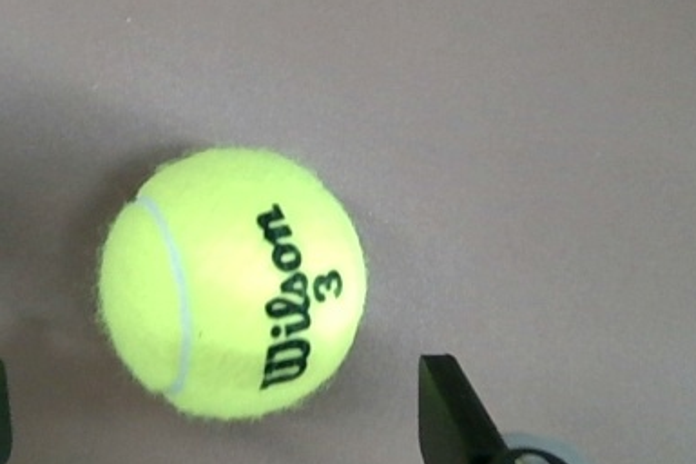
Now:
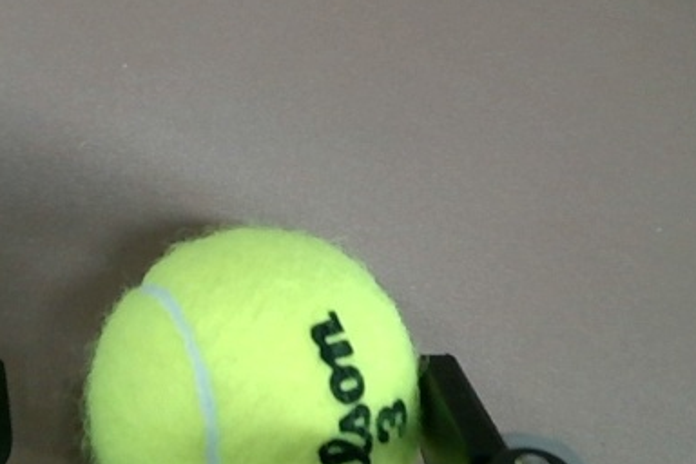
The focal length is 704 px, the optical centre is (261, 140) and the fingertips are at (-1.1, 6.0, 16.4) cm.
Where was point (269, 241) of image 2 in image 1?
[230, 156]
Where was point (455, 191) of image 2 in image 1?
[416, 122]
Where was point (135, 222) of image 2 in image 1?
[140, 150]
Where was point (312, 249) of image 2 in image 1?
[266, 160]
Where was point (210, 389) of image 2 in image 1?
[181, 265]
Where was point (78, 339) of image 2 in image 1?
[92, 245]
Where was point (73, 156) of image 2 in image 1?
[87, 98]
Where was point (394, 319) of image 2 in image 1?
[336, 213]
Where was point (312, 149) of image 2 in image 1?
[291, 88]
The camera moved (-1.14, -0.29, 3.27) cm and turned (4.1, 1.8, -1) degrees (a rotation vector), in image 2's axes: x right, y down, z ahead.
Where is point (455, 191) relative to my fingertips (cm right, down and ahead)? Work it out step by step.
Same point in image 1: (416, 122)
Lens distortion: small
Without the rotation = (416, 122) rotated by (-4.1, -1.8, 1) degrees = (393, 175)
Disparity in x = 393 - 455 = -62 px
Pixels from centre = 393 - 261 = 132 px
Depth = (focal length * move right - pixels from centre * move ahead) / disparity = (704 * (-1.14) - 132 * 3.27) / (-62) = (-802.56 - 431.64) / (-62) = -1234.2 / (-62) = 19.9 cm
Right of the camera = (x - centre x) * depth / focal length = (455 - 261) * 19.9 / 704 = 5.5 cm
Down from the camera = (y - centre y) * depth / focal length = (191 - 140) * 19.9 / 704 = 1.4 cm
From the fingertips = (right, down, depth) - fingertips = (5.5, 1.4, 19.9) - (-1.1, 6.0, 16.4) = (6.6, -4.6, 3.5) cm
If I closed now, would that point be between the fingertips? no
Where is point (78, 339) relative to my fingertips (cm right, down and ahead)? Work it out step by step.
Same point in image 1: (92, 245)
Lens distortion: small
Without the rotation = (92, 245) rotated by (-4.1, -1.8, 1) degrees = (64, 295)
Disparity in y = 295 - 339 = -44 px
Pixels from centre = 295 - 140 = 155 px
Depth = (focal length * move down - pixels from centre * move ahead) / disparity = (704 * (-0.29) - 155 * 3.27) / (-44) = (-204.16 - 506.85) / (-44) = -711.01 / (-44) = 16.2 cm
Right of the camera = (x - centre x) * depth / focal length = (78 - 261) * 16.2 / 704 = -4.2 cm
Down from the camera = (y - centre y) * depth / focal length = (339 - 140) * 16.2 / 704 = 4.6 cm
From the fingertips = (right, down, depth) - fingertips = (-4.2, 4.6, 16.2) - (-1.1, 6.0, 16.4) = (-3.1, -1.4, -0.2) cm
If I closed now, would that point be between the fingertips? maybe
